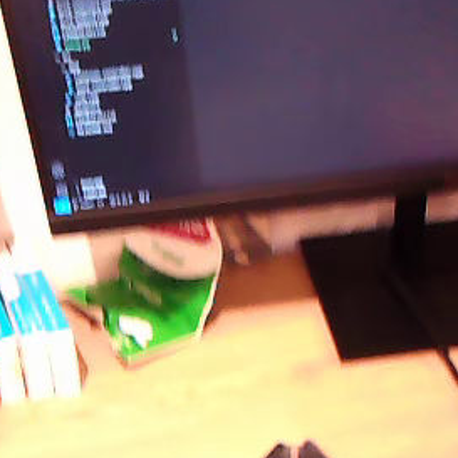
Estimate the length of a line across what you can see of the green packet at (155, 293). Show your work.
True size ≈ 10.9 cm
Edge pixels: (110, 334), (219, 237)
Apparent size = √((219 - 110)² + (334 - 237)²) = 146 px
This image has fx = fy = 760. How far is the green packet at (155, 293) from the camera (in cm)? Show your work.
Distance = focal length · true size / apparent size = 760 · 10.9 / 146 = 56.7 cm
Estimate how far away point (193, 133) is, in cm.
47.2
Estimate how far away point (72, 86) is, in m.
0.45
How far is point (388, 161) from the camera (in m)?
0.50
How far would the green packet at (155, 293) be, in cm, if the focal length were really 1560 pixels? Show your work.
Distance = focal length · true size / apparent size = 1560 · 10.9 / 146 = 116.5 cm
